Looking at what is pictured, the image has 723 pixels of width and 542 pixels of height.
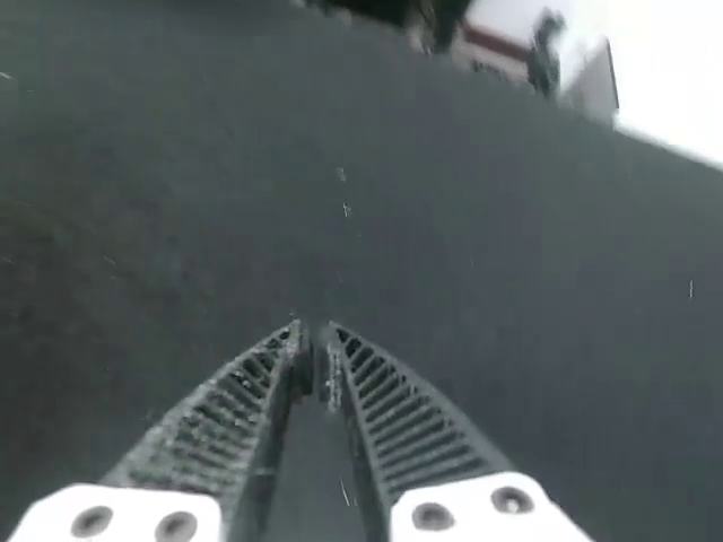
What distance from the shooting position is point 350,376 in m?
0.11

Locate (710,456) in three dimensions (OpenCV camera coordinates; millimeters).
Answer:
(210, 114, 302)

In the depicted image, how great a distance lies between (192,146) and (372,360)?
24.8 centimetres

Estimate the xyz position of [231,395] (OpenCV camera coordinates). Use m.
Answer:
(-0.025, 0.026, 0.102)

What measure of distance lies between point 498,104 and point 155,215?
275 mm

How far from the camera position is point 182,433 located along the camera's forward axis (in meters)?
0.09

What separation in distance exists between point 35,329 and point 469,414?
22.3cm

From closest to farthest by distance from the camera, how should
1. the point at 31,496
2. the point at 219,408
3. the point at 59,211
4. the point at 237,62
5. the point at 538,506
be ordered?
the point at 538,506, the point at 219,408, the point at 31,496, the point at 59,211, the point at 237,62

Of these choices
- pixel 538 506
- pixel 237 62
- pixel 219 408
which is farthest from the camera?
pixel 237 62

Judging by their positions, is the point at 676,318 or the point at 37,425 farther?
the point at 676,318

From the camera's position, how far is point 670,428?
1.000 feet

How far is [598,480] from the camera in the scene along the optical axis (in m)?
0.28

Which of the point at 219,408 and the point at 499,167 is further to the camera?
the point at 499,167

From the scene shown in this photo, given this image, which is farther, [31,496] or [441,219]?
[441,219]

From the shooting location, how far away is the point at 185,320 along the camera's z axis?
26.7cm

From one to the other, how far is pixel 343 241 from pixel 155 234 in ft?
0.35

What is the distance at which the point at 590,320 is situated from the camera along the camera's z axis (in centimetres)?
32.9

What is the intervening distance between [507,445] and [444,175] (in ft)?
0.59

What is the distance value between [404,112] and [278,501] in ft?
0.90

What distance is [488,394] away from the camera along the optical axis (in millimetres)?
288

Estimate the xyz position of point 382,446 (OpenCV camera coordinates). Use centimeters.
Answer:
(0.5, 3.2, 9.1)

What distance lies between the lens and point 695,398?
320 mm

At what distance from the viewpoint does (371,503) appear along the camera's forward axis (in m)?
0.09
